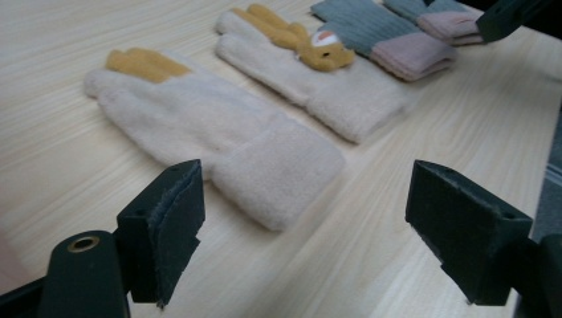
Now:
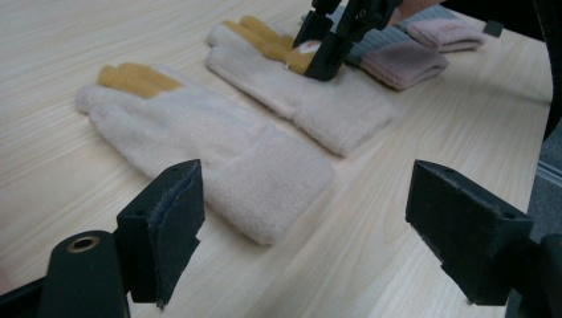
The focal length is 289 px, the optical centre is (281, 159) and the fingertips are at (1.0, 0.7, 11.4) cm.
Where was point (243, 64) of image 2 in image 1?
[253, 51]
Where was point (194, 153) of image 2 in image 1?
[204, 137]
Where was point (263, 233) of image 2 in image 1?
[274, 219]
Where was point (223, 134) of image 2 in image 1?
[233, 120]
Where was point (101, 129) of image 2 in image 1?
[110, 112]
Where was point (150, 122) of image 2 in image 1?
[160, 106]
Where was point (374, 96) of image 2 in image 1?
[385, 85]
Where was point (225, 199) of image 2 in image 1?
[236, 184]
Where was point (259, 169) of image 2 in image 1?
[270, 156]
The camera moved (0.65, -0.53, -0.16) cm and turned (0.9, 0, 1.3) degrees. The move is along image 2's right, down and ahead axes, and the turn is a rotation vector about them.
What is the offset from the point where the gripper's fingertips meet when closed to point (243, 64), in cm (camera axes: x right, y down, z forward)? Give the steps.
Same point in image 1: (253, 51)
Lens distortion: small
With the camera's turn undone = (253, 51) rotated by (-0.9, 0, -1.3) degrees = (251, 57)
Shift in x = 251 - 243 = 8 px, too small to triangulate
Depth ≈ 26.3 cm
Right of the camera = (x - centre x) * depth / focal length = (243 - 281) * 26.3 / 289 = -3.5 cm
Down from the camera = (y - centre y) * depth / focal length = (64 - 159) * 26.3 / 289 = -8.6 cm
From the fingertips = (right, down, depth) - fingertips = (-3.5, -8.6, 26.3) - (1.0, 0.7, 11.4) = (-4.5, -9.3, 14.9) cm
Between the fingers? no
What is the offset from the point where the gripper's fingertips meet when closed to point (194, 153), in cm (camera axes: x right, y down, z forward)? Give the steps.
Same point in image 1: (204, 137)
Lens distortion: small
With the camera's turn undone = (204, 137) rotated by (-0.9, 0, -1.3) degrees = (204, 143)
Shift in x = 204 - 194 = 10 px
Pixels from centre = 204 - 281 = -77 px
Depth = (focal length * move right - pixels from centre * move ahead) / shift = (289 * 0.65 - (-77) * (-0.16)) / 10 = (187.85 - 12.32) / 10 = 175.53 / 10 = 17.6 cm
Right of the camera = (x - centre x) * depth / focal length = (194 - 281) * 17.6 / 289 = -5.3 cm
Down from the camera = (y - centre y) * depth / focal length = (153 - 159) * 17.6 / 289 = -0.4 cm
From the fingertips = (right, down, depth) - fingertips = (-5.3, -0.4, 17.6) - (1.0, 0.7, 11.4) = (-6.3, -1.1, 6.2) cm
Between the fingers? no
